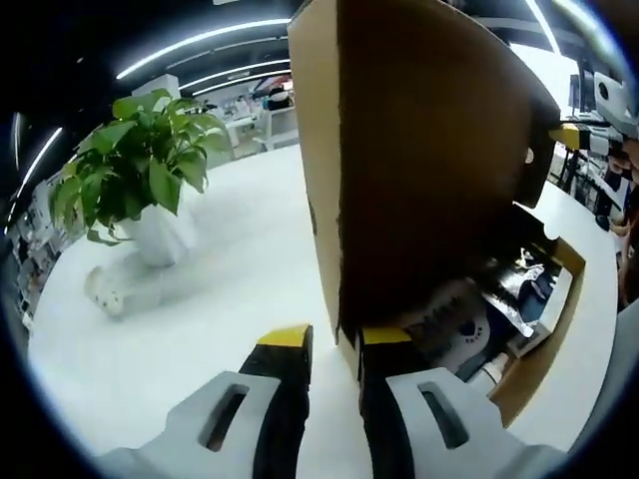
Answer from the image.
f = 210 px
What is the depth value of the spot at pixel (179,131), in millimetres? Looks like 261 mm.
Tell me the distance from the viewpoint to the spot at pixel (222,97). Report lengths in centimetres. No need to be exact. It's roughly 455 cm from the lens.
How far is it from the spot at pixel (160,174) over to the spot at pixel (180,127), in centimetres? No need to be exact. Close to 14 cm.
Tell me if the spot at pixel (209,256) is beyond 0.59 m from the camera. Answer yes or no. No
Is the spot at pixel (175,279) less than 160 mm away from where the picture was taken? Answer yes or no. No
